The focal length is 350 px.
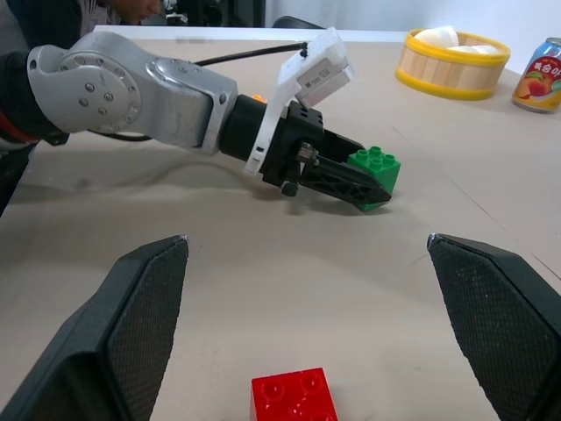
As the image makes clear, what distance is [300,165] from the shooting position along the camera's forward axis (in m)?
0.266

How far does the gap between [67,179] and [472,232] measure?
0.344 meters

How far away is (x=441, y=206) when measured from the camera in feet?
1.035

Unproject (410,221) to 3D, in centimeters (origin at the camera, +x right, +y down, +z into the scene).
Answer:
(11.5, 1.1, 29.3)

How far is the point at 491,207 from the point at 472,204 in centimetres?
1.8

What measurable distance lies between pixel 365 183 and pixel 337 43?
0.105 m

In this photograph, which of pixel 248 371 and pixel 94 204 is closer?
pixel 248 371

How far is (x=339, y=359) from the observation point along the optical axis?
19.0cm

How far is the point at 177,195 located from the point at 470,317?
24.6cm

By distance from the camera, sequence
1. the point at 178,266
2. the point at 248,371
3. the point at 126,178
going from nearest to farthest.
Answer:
the point at 178,266 < the point at 248,371 < the point at 126,178

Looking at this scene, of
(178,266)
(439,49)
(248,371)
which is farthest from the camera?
(439,49)

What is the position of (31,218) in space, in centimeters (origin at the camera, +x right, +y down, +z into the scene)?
(-17.8, 0.8, 25.5)

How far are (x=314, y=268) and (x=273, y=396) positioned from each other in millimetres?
109

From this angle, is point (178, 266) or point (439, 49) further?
point (439, 49)

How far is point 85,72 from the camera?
0.726 ft

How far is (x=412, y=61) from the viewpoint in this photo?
23.20 inches

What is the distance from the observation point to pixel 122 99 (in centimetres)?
23.3

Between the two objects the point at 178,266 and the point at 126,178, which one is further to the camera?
the point at 126,178

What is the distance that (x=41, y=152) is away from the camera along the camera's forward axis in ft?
1.060

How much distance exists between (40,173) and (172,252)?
27.6 cm

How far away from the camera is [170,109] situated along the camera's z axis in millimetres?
244

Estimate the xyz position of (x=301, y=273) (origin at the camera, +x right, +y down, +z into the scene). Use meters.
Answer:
(0.018, 0.044, 0.237)

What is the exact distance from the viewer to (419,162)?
1.224 ft
